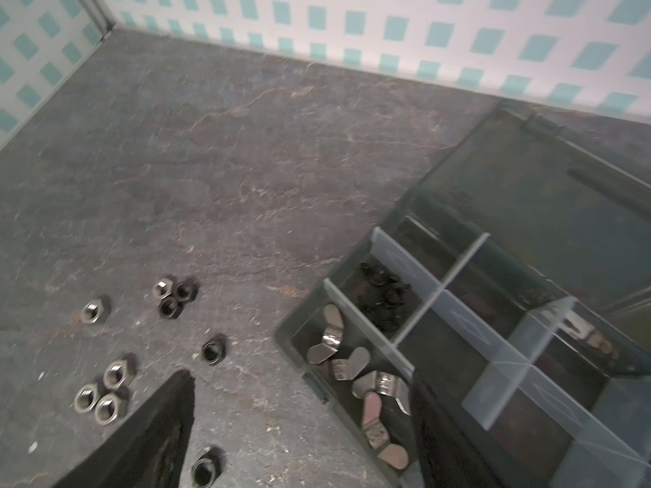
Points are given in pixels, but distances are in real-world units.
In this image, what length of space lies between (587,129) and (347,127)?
11.50 inches

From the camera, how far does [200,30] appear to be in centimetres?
50.0

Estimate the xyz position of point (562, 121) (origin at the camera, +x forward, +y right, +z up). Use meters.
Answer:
(0.368, 0.296, 0.144)

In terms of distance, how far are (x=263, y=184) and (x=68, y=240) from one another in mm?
262

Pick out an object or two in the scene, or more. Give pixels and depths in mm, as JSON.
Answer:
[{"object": "containers", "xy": [463, 262], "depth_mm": 242}, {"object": "black screws", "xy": [382, 291], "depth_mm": 285}]

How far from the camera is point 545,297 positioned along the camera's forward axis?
0.254 m

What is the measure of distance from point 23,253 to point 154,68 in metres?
0.338

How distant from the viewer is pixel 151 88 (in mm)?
430

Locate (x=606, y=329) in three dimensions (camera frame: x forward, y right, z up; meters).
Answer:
(0.235, 0.217, -0.061)

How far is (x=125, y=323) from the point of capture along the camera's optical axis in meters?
0.285

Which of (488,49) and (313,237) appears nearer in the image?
(313,237)

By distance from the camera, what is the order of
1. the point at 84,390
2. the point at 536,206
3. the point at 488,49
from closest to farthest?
the point at 84,390 < the point at 536,206 < the point at 488,49

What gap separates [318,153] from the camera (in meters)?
0.364

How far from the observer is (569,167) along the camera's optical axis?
34.0 centimetres

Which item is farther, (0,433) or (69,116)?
(69,116)

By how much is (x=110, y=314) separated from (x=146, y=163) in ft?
0.654

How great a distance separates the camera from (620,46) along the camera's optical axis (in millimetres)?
343

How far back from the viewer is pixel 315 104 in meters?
0.399
